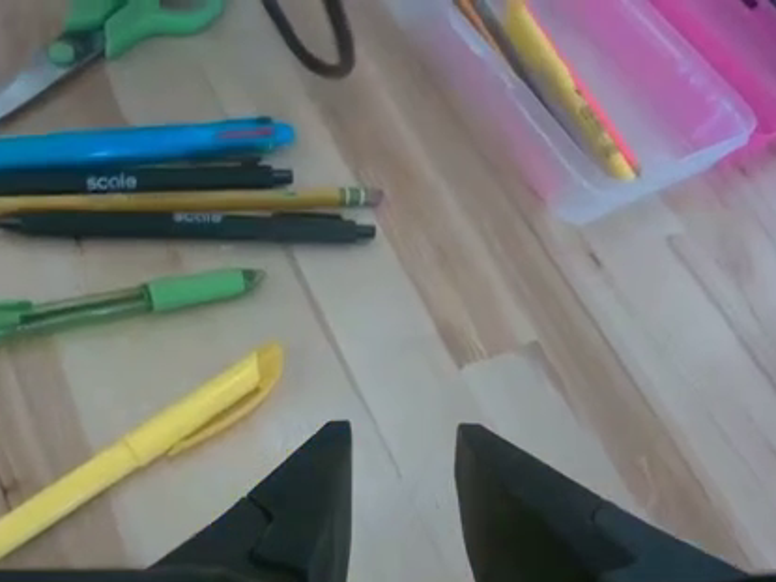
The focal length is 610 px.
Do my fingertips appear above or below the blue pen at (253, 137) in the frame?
below
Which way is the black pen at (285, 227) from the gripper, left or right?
left
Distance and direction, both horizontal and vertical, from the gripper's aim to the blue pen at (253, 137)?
left 5.1 cm, up 4.7 cm
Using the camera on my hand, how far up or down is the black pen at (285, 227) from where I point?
up 1.3 cm
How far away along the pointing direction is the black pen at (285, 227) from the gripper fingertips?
15.0 cm
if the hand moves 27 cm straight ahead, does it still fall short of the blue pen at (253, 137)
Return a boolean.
false
